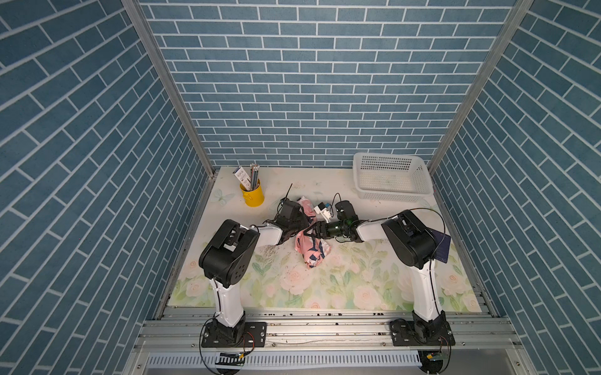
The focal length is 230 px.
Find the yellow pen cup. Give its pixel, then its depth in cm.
(254, 197), 102.3 cm
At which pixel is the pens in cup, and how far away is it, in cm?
(254, 169), 100.1 cm
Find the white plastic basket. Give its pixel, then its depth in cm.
(383, 177), 121.4 cm
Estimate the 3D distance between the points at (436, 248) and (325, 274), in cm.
43.8
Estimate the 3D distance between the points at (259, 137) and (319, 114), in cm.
30.6
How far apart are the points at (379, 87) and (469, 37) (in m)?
0.323
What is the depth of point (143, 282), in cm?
77.1
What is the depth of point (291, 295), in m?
0.831
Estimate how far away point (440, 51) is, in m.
0.825
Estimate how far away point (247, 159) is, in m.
1.212
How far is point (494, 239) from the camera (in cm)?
83.9
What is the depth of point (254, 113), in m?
1.006
